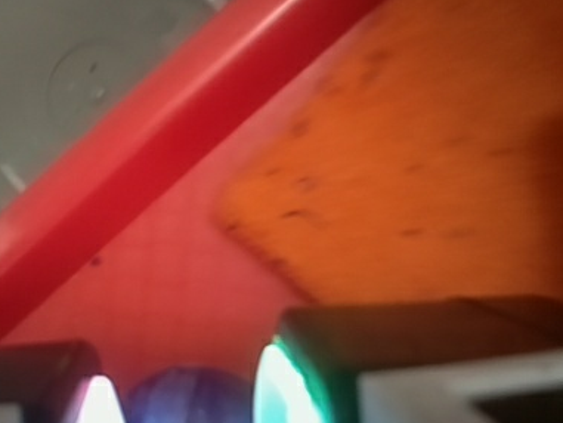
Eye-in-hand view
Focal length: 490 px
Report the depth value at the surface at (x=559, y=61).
Around 4.0 inches
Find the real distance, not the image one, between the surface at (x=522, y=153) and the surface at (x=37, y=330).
Around 4.3 inches
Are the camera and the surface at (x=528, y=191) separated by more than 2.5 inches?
Yes
